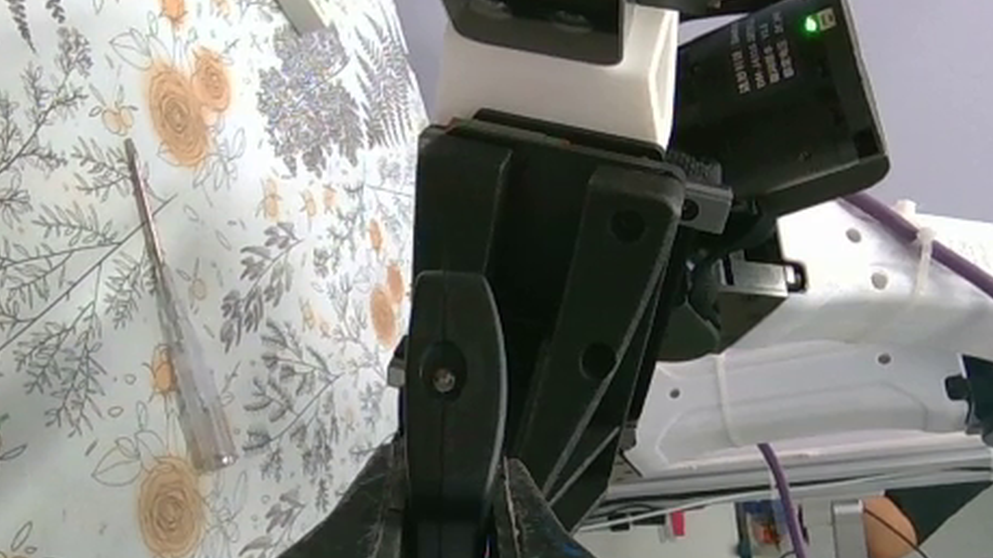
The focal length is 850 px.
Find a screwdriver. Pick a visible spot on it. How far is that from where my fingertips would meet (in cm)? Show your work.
Where the fingertips would meet: pixel (453, 471), depth ≈ 14.9 cm
Screwdriver: pixel (206, 431), depth ≈ 35.1 cm
Forward = object depth − fingertip depth = 35.1 − 14.9 = 20.2 cm
Right of the fingertips ≈ -10.4 cm
Down from the fingertips ≈ 0.8 cm
Total distance = √(forward² + right² + down²) = √(20.2² + (-10.4)² + 0.8²) = 22.7 cm
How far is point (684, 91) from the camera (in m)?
0.261
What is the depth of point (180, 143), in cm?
37.1
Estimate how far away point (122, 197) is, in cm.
32.8
